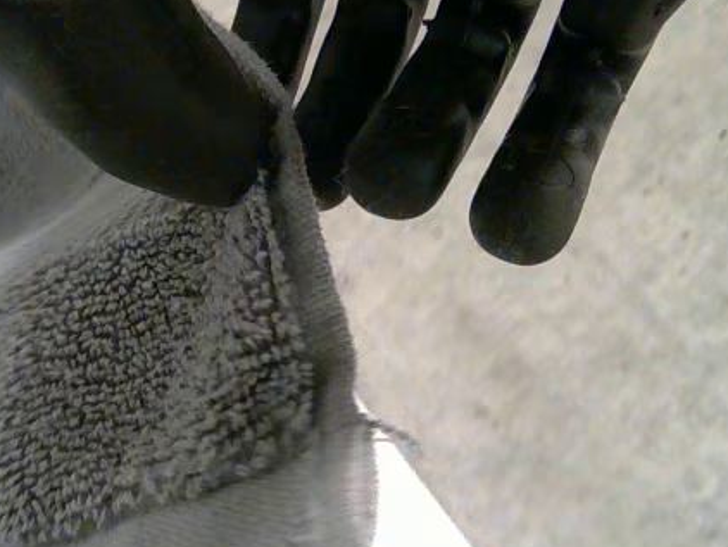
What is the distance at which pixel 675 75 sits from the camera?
2.037 feet

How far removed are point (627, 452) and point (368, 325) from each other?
286 mm

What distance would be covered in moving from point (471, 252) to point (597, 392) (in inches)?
7.13

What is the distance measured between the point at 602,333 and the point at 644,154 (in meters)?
0.171

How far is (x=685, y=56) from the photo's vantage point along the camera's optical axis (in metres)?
0.616

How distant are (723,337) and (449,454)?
0.289 metres

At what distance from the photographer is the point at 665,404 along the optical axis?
2.157 ft

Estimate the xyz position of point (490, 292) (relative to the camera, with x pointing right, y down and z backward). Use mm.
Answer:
(128, 19, -707)

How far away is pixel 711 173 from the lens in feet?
2.034

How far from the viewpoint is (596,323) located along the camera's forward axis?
0.672 meters

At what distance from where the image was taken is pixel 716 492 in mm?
649

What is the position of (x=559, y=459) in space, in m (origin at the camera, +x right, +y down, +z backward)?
(0.194, 0.186, -0.700)

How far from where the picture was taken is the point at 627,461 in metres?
0.676

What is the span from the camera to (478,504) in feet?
2.420

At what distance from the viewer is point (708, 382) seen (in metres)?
0.641

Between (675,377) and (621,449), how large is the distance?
8.7cm

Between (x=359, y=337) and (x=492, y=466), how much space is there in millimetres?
195

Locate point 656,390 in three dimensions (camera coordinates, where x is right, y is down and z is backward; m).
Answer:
(0.271, 0.109, -0.658)
